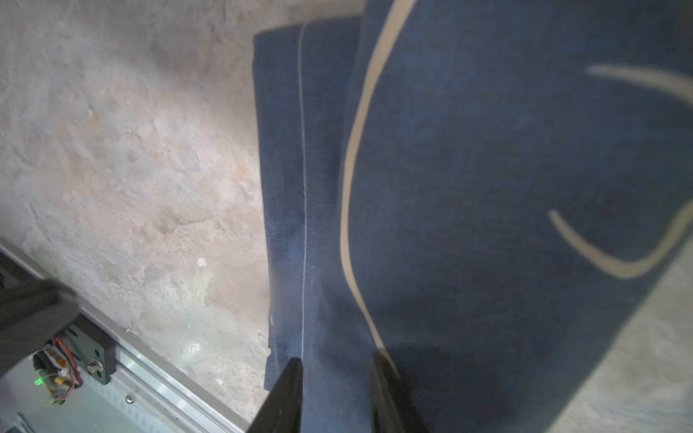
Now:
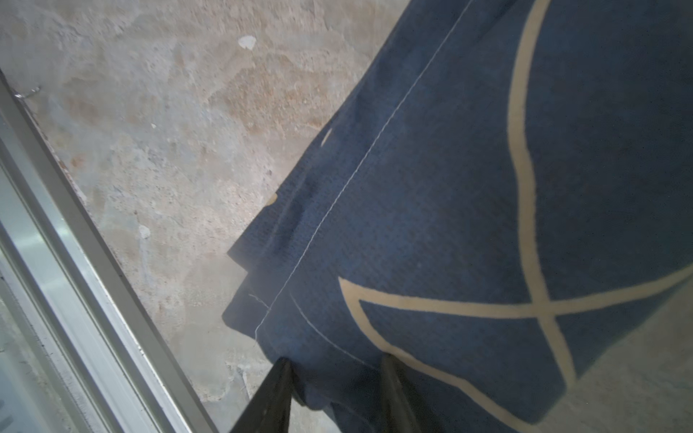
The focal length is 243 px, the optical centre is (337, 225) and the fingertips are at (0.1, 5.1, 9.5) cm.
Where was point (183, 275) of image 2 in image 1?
[251, 400]
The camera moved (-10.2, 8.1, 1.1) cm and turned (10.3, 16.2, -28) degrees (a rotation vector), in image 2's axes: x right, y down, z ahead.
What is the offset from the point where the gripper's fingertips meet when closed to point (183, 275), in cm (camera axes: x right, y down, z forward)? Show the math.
In image 1: (251, 400)
Lens distortion: small, but non-square pixels can throw off triangulation
Depth ≈ 13.9 cm
Right of the camera ≈ -8.8 cm
Down from the camera ≈ 2.7 cm
Offset = (right, down, depth) - fingertips = (-8.8, 2.7, 13.9) - (0.1, 5.1, 9.5) = (-8.9, -2.4, 4.4) cm
Would the fingertips close on that exact spot? no
